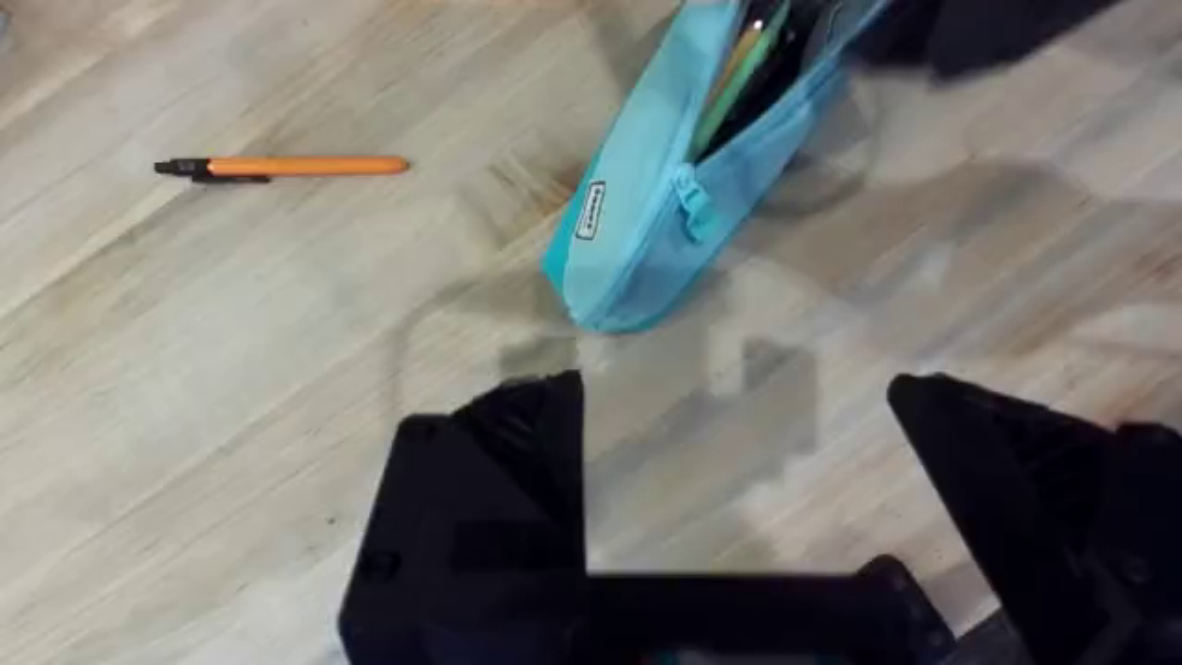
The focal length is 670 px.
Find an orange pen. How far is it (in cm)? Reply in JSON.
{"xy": [296, 167], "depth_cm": 39.5}
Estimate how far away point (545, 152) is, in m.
0.41
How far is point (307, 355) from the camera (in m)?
0.40
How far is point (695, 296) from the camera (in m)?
0.41
